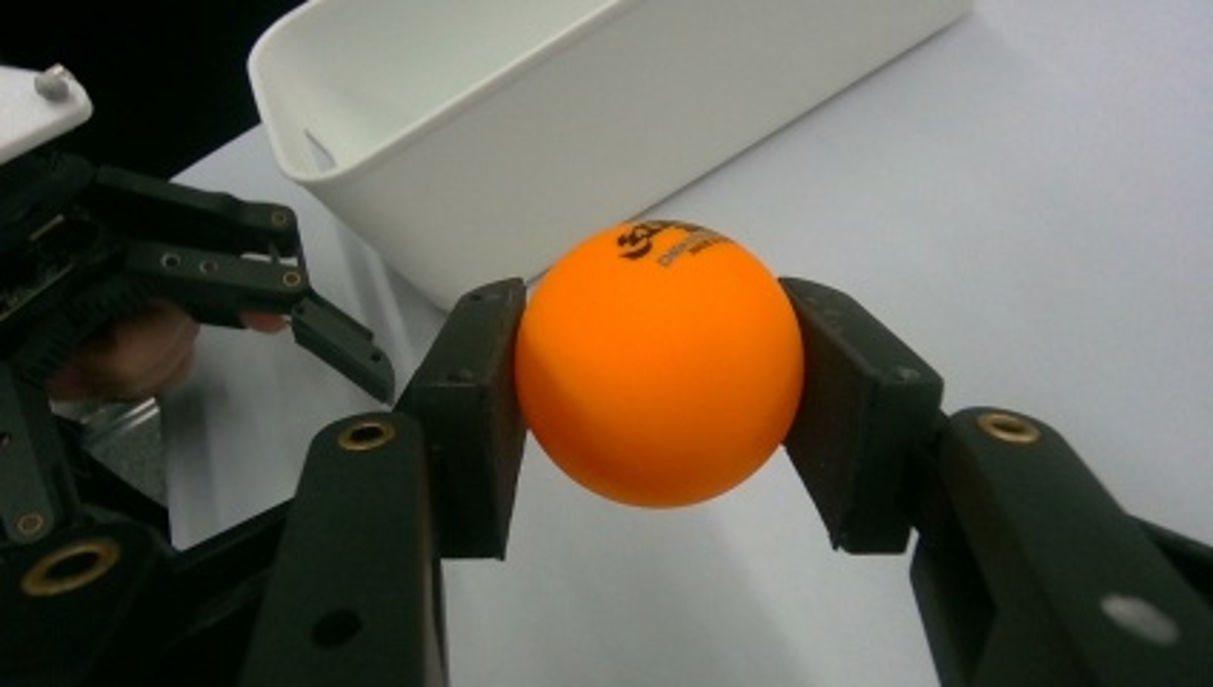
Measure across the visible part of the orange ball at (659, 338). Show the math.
Real size ≈ 4.2 cm
Endpoints: (659, 221), (659, 505)
Size in pixels = 505 - 221 = 284 px
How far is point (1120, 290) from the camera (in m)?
0.196
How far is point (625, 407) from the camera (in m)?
0.081
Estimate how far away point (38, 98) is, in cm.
13.5
